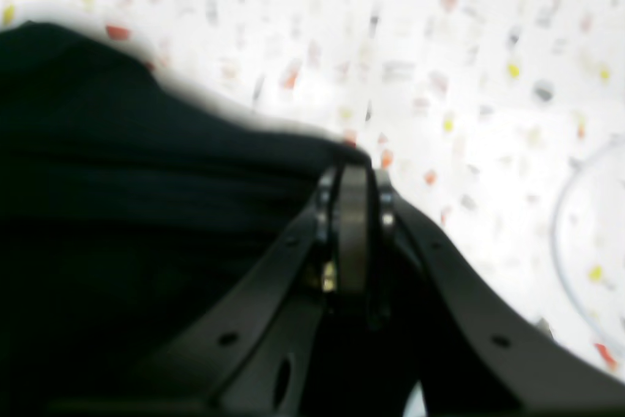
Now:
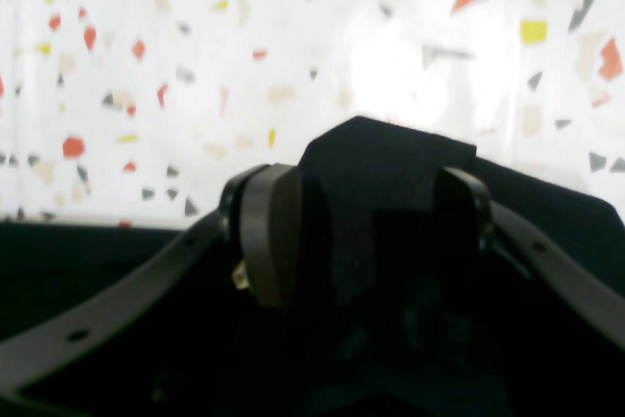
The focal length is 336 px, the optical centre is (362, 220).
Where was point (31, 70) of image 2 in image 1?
out of view
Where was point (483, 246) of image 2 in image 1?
on the gripper
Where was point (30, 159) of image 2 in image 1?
out of view
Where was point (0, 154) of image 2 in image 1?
out of view
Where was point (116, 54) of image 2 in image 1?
out of view
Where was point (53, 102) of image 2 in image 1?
out of view
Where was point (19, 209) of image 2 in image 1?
out of view
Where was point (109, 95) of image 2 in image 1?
out of view
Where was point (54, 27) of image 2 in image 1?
out of view
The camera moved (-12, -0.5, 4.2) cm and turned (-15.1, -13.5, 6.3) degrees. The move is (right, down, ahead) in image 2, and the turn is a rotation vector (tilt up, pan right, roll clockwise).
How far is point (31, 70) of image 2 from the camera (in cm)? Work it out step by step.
Same point in image 1: out of view, so can't triangulate
Depth: about 17.0 cm
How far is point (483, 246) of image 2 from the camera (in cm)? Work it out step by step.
Same point in image 1: it moves with the camera, so can't triangulate
Depth: about 8.1 cm
